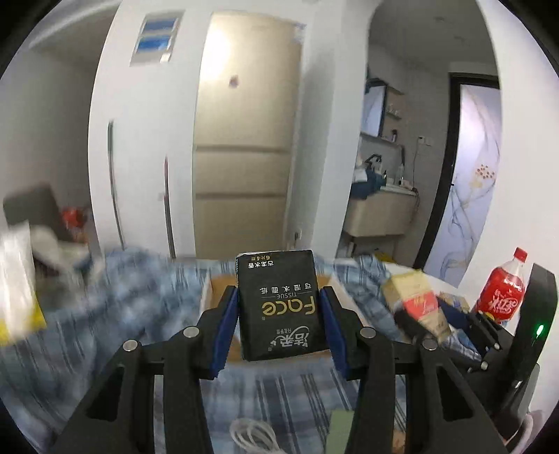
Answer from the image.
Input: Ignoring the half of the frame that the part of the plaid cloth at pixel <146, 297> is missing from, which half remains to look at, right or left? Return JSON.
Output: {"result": "left"}
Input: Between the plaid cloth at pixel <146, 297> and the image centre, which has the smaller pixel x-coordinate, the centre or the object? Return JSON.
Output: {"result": "the object"}
